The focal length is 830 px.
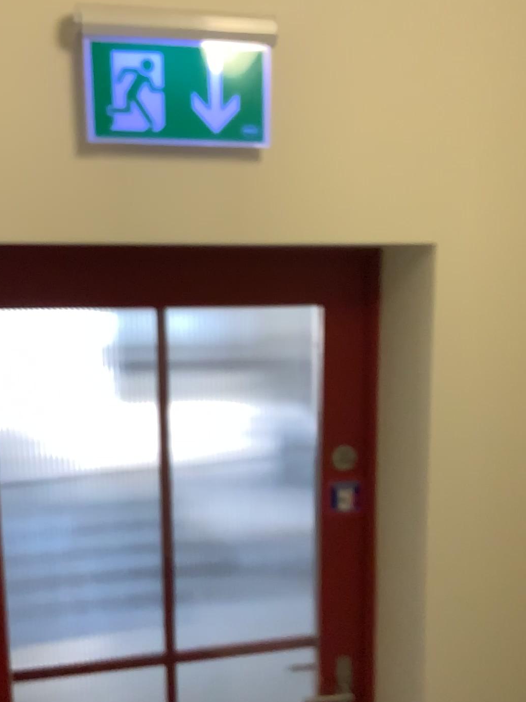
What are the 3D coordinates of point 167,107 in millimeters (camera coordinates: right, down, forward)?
(-164, -417, 1468)

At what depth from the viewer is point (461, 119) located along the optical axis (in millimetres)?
1621

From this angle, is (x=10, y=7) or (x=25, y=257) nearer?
(x=10, y=7)

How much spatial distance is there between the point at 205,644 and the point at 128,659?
0.21 m

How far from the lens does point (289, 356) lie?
3.41 meters

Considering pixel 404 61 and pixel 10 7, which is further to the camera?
pixel 404 61

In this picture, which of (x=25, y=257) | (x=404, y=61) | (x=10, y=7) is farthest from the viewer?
(x=25, y=257)

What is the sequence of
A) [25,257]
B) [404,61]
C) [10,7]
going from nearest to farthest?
[10,7], [404,61], [25,257]

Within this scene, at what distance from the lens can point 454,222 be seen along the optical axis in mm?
1642

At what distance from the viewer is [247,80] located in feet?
4.87

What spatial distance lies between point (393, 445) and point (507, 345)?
0.37m

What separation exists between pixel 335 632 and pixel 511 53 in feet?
4.56

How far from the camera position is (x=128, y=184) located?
151 cm

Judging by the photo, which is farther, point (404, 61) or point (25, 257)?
point (25, 257)

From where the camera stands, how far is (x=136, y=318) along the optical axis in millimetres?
1908

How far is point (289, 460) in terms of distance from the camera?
333 centimetres

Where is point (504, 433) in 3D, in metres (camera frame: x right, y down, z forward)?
(0.51, 0.17, 1.73)

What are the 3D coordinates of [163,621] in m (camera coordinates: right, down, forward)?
(-0.25, 0.68, 2.07)

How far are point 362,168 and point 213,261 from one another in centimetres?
45

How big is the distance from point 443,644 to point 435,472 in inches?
15.4

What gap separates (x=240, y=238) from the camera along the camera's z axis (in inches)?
61.2

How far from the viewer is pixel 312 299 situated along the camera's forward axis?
195cm

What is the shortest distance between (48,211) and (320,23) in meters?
0.59
